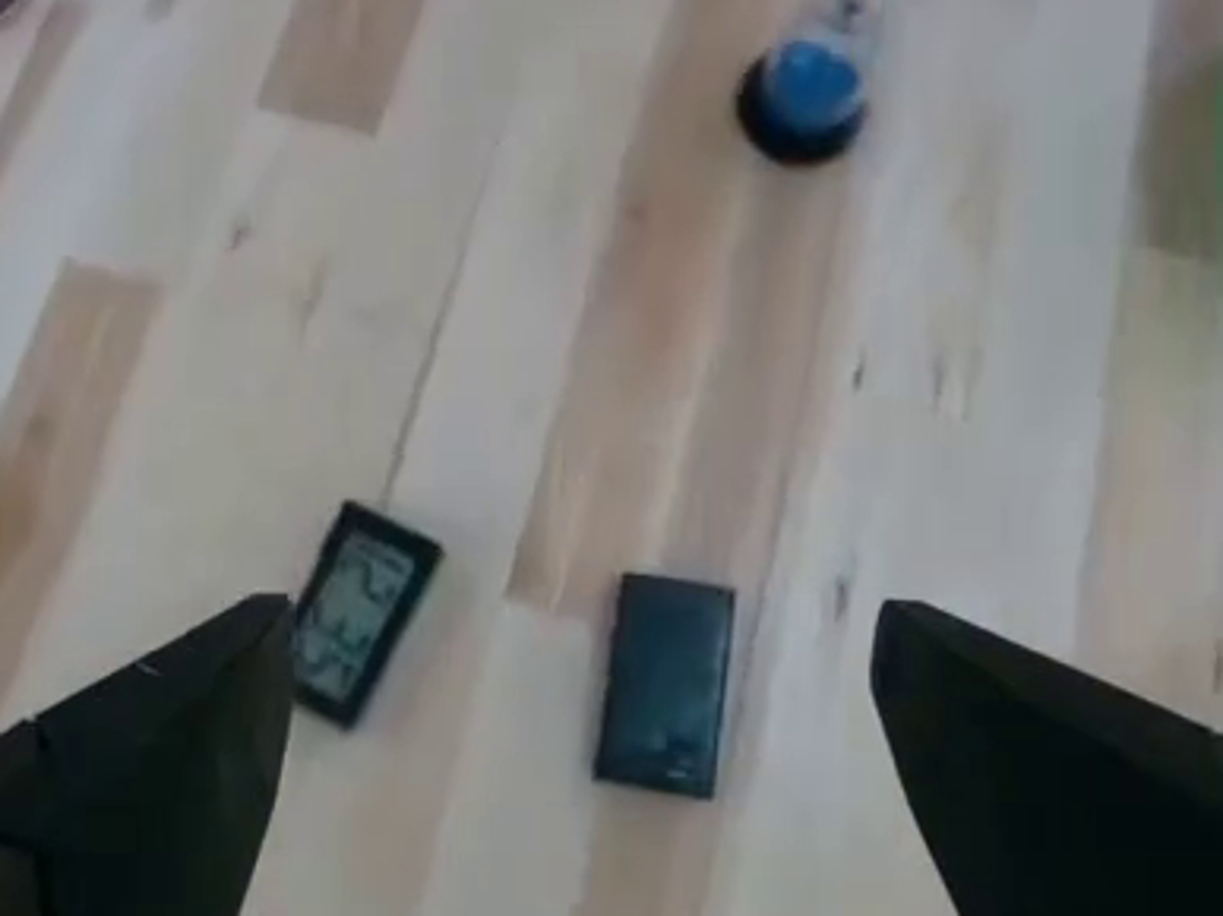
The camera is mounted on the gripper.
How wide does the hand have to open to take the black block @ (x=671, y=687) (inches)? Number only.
1.4
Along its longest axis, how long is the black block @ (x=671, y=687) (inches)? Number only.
2.5
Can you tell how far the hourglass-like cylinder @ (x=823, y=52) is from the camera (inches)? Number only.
13.6
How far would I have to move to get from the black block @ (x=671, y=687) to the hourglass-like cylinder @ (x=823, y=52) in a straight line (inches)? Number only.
8.6
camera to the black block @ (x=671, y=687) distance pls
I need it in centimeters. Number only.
30.3
